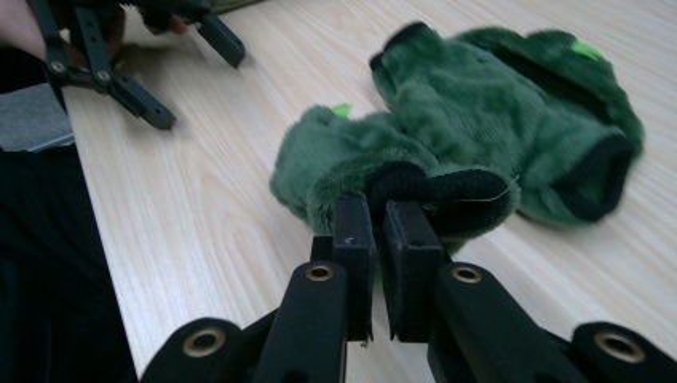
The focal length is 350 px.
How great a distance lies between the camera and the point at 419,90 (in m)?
0.214

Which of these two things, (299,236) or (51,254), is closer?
(299,236)

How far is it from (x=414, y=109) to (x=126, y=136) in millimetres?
206

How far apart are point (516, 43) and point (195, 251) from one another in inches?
10.17

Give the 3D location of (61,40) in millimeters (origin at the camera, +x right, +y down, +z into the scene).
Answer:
(-166, -91, 207)

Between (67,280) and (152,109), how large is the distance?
0.171 m

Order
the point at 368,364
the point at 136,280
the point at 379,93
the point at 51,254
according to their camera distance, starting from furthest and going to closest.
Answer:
the point at 51,254
the point at 379,93
the point at 136,280
the point at 368,364

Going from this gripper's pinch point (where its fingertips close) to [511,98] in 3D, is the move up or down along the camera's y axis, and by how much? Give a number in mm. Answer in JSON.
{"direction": "up", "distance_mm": 60}

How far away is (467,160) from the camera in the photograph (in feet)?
0.645

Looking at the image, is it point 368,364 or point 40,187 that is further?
point 40,187

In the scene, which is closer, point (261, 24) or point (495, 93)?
point (495, 93)

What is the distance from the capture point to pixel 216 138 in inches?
9.80

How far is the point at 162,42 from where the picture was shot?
0.323m

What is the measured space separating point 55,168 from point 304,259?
304 mm

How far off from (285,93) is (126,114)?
123 millimetres

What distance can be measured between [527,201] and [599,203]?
3.5cm

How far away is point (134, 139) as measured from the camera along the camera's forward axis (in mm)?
251

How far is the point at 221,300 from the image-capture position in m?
0.182

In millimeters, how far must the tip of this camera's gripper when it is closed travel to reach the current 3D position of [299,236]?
97

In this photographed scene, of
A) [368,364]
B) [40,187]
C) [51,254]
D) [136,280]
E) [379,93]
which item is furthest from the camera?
[40,187]

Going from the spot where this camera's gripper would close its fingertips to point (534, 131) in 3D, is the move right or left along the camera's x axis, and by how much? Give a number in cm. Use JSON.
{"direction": "right", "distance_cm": 10.0}

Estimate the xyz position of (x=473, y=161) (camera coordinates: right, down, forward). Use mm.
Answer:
(77, -17, 197)

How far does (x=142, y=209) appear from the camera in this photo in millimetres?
216

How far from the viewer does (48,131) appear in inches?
38.06

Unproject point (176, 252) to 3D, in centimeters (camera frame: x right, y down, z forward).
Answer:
(-9.3, 3.6, 19.9)

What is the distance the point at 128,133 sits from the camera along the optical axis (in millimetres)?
256

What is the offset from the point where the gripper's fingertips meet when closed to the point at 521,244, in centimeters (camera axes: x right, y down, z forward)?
(9.4, 2.4, 8.2)
